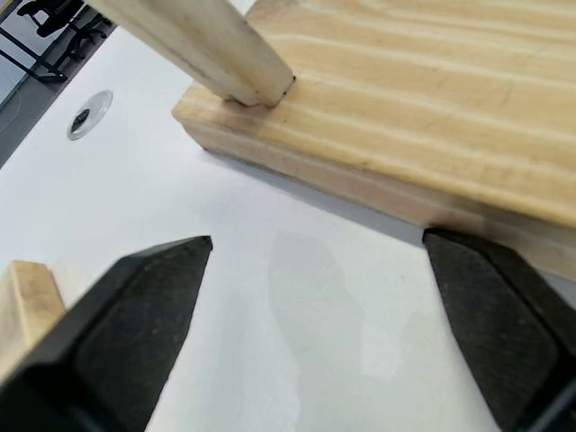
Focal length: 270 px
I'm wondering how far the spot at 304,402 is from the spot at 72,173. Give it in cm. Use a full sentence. As the crow flies, the spot at 72,173 to the spot at 304,402 is 27cm.
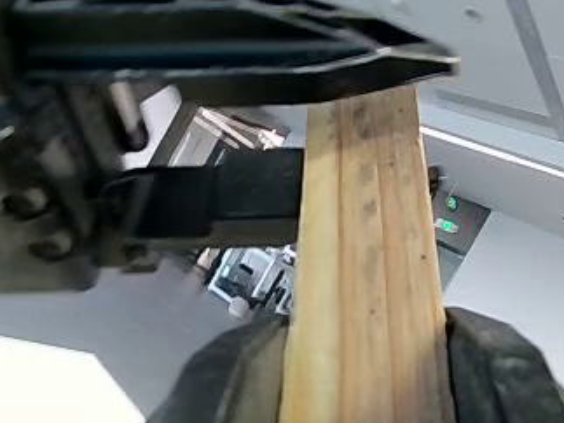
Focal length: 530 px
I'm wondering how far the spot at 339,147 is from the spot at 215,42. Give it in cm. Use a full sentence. As the crow flies, the spot at 215,42 to the spot at 339,147 is 3cm.
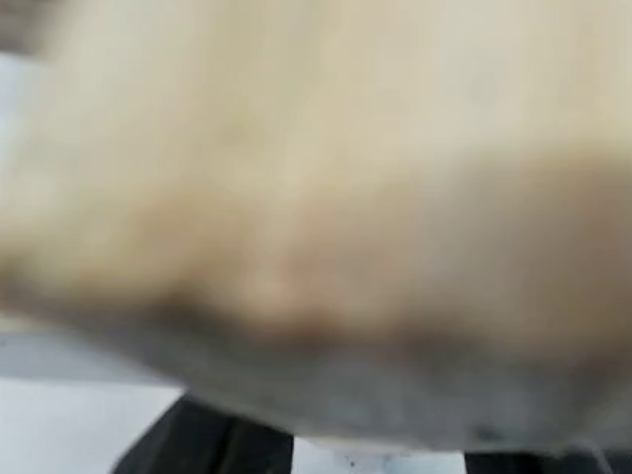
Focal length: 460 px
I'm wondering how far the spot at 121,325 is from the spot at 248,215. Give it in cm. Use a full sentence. As the crow flies, the spot at 248,215 to the spot at 121,325 is 2cm.
